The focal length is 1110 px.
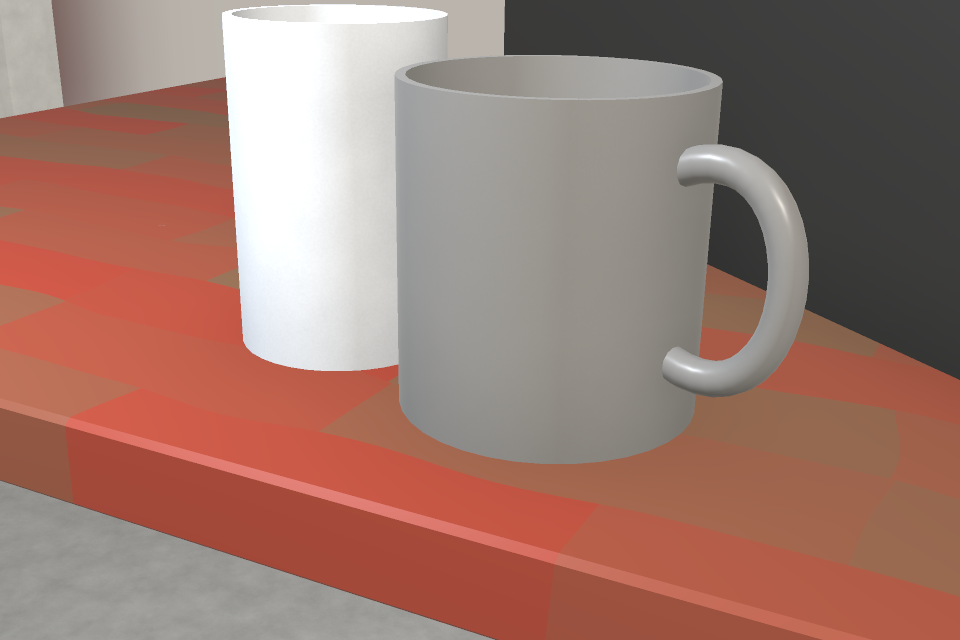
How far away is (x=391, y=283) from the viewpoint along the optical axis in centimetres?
35.9

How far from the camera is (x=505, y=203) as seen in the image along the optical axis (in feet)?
0.924

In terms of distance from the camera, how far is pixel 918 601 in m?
0.245

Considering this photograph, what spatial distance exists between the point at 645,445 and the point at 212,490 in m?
0.121

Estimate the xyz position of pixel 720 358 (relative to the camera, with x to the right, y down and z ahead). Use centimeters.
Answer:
(8.2, 1.3, 37.9)

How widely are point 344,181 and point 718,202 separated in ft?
0.623

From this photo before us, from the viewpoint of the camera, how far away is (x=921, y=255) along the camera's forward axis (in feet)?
1.218

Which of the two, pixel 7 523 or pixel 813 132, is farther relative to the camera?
pixel 7 523

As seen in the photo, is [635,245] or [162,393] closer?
[635,245]

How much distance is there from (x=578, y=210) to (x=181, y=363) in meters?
0.158

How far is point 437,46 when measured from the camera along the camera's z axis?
0.350m

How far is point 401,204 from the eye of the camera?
1.021 feet

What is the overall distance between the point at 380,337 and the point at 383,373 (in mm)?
12

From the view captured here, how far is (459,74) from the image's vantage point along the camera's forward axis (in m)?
0.345

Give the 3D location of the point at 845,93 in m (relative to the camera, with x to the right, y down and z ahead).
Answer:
(0.129, -0.080, 0.393)

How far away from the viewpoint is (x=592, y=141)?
10.79 inches

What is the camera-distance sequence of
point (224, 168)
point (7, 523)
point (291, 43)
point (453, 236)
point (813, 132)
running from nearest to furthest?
point (453, 236)
point (291, 43)
point (813, 132)
point (224, 168)
point (7, 523)
